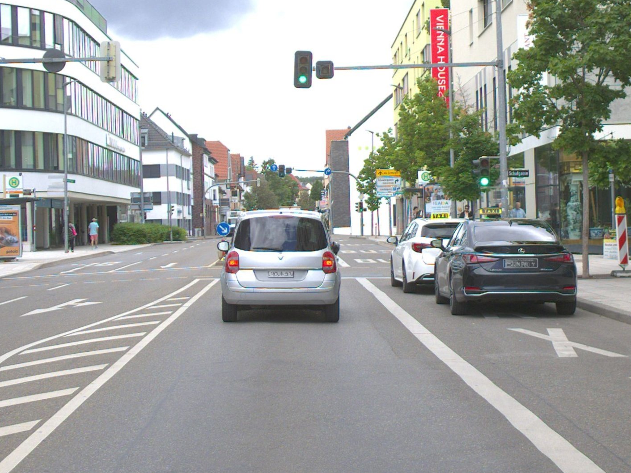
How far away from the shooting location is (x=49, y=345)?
17.6 meters

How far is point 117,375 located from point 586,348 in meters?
5.90

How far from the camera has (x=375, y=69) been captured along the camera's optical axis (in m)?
43.3

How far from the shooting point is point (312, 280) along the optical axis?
20367 mm

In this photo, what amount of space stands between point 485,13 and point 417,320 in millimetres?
52555

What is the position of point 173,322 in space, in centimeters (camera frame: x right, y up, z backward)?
(-192, -115, -2079)

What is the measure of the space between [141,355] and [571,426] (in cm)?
614

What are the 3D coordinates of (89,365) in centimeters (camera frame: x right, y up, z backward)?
(-219, -124, -1481)

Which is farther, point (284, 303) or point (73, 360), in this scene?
point (284, 303)

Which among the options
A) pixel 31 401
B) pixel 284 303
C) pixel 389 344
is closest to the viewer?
pixel 31 401

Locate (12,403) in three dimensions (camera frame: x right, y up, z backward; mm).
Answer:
(-2349, -1284, -11879)

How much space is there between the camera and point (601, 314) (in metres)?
23.1

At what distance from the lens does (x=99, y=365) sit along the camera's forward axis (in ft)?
48.3

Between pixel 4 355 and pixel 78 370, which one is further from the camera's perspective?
pixel 4 355

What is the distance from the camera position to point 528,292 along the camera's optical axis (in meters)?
22.0

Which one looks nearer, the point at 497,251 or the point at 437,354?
the point at 437,354

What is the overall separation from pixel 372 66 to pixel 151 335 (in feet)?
84.5

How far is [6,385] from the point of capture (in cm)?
1322

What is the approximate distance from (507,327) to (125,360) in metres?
6.94

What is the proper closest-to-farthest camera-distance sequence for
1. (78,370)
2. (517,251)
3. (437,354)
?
(78,370)
(437,354)
(517,251)

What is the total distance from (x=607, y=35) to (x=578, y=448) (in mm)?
21748

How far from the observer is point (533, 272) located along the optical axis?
21.9 m

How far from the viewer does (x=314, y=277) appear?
20.4 m
